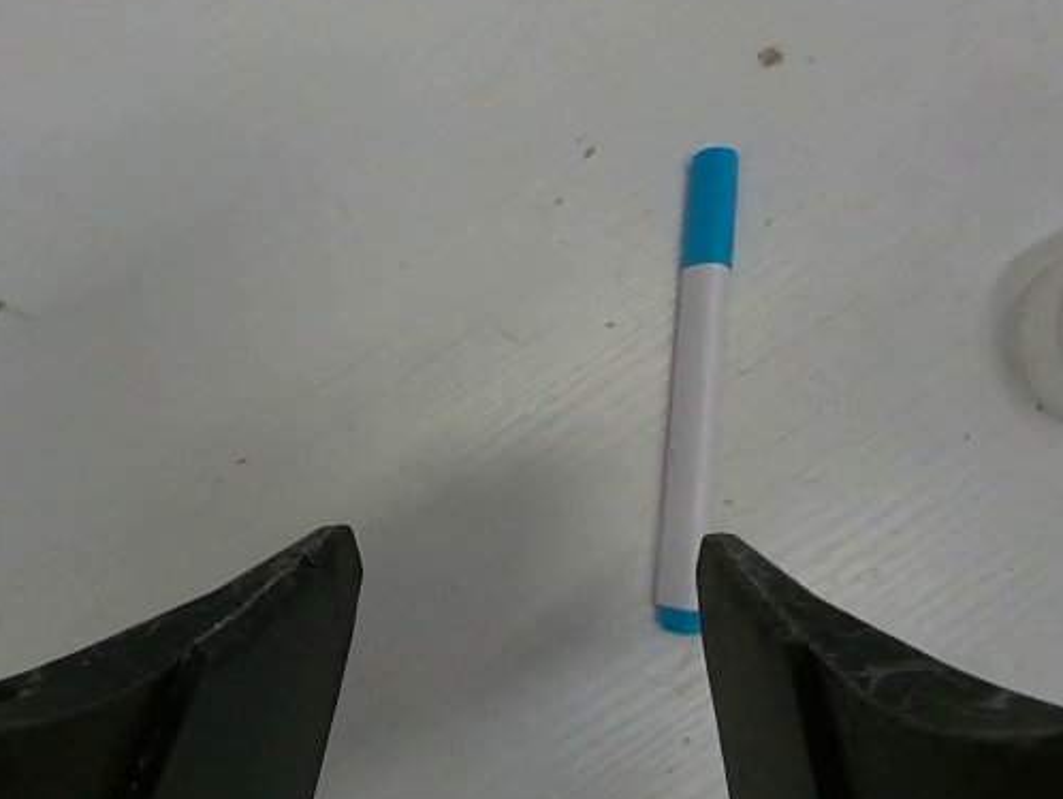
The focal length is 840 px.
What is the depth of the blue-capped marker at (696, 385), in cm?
21.4
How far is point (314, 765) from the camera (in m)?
0.128
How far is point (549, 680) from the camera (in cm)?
21.3
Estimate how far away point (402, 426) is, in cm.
21.2
